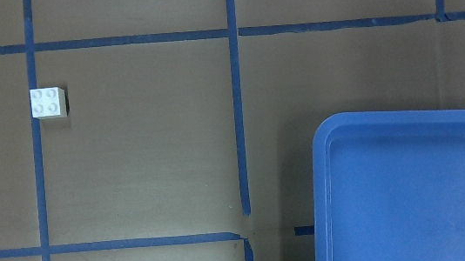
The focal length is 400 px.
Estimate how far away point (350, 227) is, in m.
0.468
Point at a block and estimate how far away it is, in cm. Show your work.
Location: (48, 100)
Opposite edges: (32, 104), (65, 101)
Size in the image = sqrt((65 - 32)**2 + (104 - 101)**2) = 33 px
True size ~ 3.8 cm
Depth = focal length * true size / size in the image = 400 * 3.8 / 33 = 46.1 cm
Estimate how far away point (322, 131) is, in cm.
43.6
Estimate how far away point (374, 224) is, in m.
0.468
